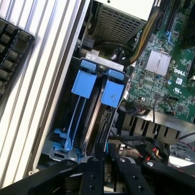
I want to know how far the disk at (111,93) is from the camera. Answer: about 18.1 cm
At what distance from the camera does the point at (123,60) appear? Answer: about 25.2 cm
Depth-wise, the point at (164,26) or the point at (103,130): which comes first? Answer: the point at (103,130)
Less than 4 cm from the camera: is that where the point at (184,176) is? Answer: no
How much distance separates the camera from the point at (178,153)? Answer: about 30.4 cm
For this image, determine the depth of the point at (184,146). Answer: about 33.4 cm
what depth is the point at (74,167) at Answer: about 9.7 cm
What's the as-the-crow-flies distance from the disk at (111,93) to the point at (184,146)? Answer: about 25.0 cm
